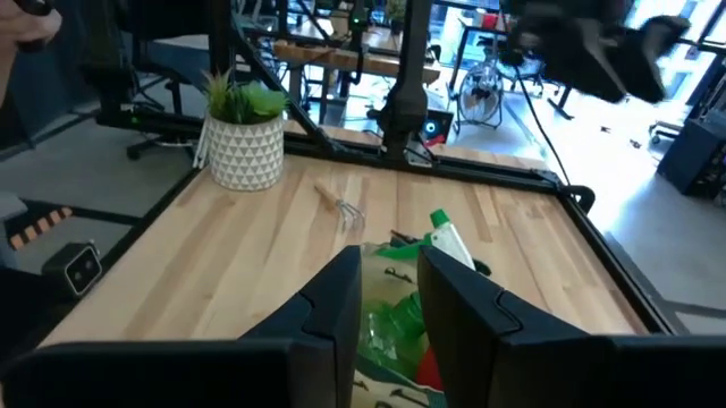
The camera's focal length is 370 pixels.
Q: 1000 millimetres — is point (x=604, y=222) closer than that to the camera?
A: no
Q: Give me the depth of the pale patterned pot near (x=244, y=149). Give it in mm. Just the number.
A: 611
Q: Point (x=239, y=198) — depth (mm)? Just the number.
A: 636
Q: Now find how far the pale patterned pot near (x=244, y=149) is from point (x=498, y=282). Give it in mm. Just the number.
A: 452
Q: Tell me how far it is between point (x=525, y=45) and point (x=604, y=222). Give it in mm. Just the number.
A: 2548
